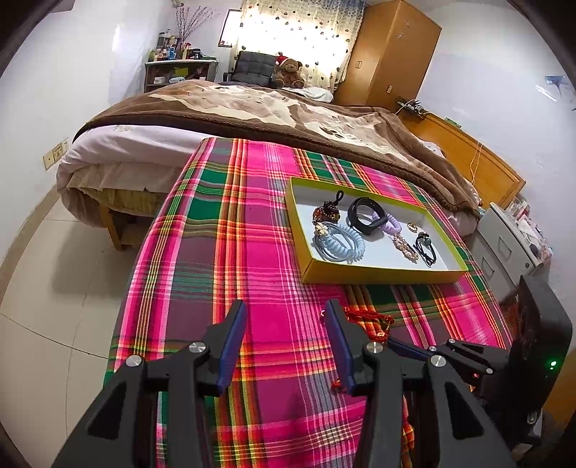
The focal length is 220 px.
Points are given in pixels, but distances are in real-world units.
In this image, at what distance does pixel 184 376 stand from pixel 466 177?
5.722 feet

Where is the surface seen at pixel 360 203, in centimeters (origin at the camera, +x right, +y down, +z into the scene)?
(11.4, -6.7, 31.3)

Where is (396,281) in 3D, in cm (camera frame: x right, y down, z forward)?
(13.0, 3.9, 23.3)

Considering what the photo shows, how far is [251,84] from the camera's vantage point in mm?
1743

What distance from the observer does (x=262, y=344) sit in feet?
0.52

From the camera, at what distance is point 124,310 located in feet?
0.46

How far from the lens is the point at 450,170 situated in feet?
2.86

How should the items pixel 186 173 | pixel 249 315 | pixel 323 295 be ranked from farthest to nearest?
pixel 186 173 > pixel 323 295 > pixel 249 315

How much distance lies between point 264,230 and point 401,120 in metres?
2.24

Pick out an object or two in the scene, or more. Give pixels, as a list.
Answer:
- bracelet [367,319]

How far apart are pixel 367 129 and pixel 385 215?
54.59 inches

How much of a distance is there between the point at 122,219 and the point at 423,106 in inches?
96.43

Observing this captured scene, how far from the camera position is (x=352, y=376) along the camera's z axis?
6.7 centimetres

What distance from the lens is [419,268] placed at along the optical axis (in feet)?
0.90

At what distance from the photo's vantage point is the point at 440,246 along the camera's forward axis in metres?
0.32

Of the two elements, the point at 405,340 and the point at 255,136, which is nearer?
the point at 405,340

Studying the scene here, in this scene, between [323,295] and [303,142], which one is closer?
[323,295]

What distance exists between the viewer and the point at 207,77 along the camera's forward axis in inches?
64.09
